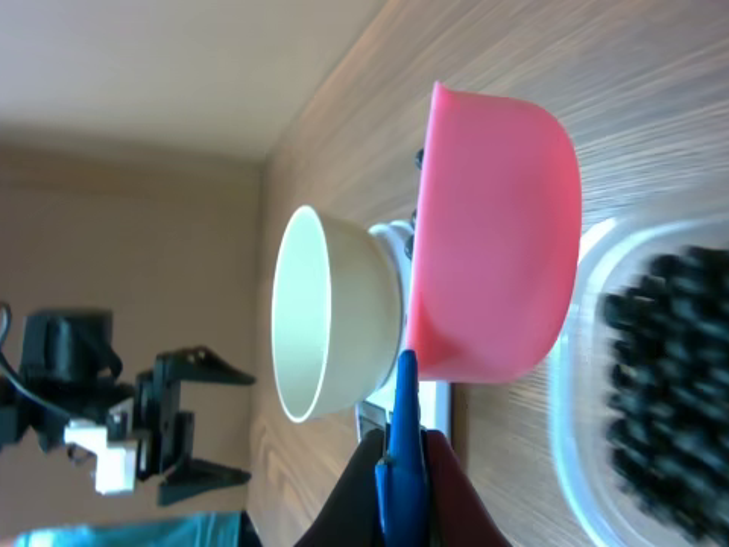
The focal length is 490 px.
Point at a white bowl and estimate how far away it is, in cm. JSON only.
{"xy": [336, 319], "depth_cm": 31.8}
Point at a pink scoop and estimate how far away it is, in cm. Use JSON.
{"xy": [497, 230], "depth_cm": 11.2}
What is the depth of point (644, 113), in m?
0.23
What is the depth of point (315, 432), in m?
0.67
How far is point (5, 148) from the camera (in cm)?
91.8
